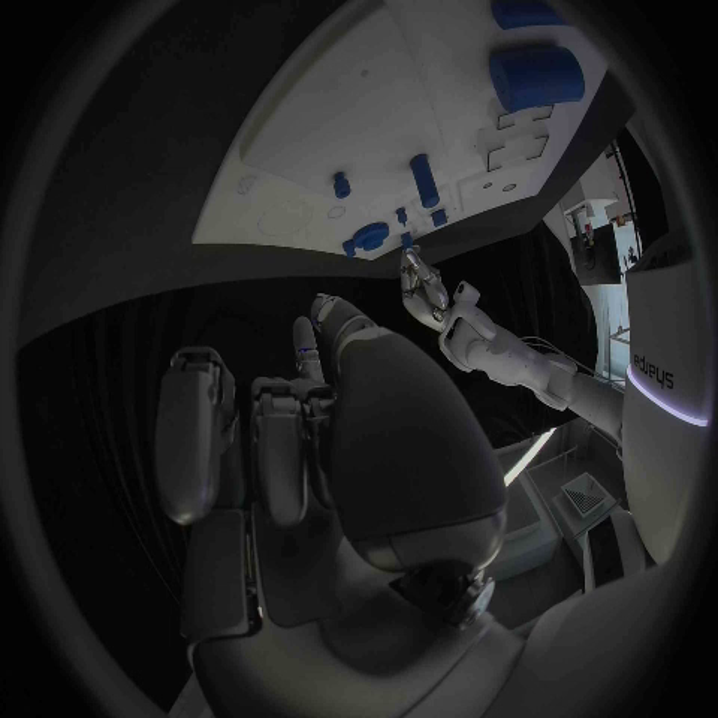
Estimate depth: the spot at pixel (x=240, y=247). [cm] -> From the lens, the spot at pixel (x=240, y=247) is about 21.5 cm away.
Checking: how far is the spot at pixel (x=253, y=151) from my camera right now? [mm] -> The spot at pixel (x=253, y=151) appears at a camera distance of 87 mm.
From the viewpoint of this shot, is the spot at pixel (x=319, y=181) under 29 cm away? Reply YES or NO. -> YES
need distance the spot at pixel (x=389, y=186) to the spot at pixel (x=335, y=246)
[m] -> The distance separating the spot at pixel (x=389, y=186) and the spot at pixel (x=335, y=246) is roughly 0.163 m.
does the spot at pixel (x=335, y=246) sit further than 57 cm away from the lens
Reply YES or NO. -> NO
